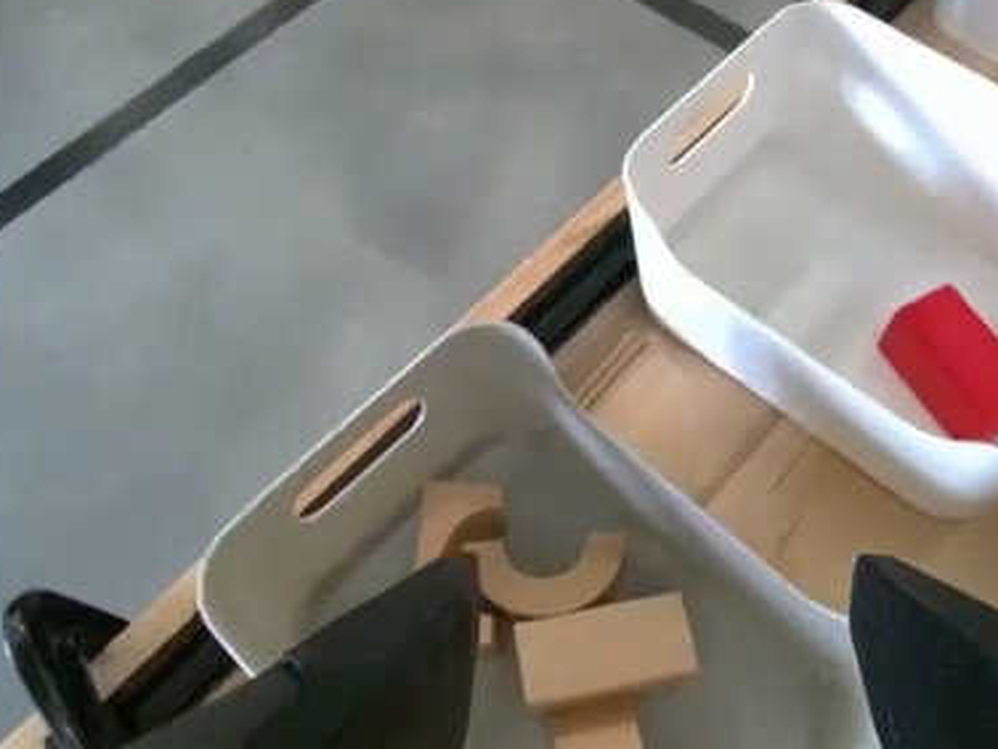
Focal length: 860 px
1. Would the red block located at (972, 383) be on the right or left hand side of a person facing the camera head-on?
left
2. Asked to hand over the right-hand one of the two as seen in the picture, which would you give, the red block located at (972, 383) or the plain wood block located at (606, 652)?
the red block
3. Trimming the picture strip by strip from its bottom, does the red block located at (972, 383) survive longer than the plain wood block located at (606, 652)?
yes
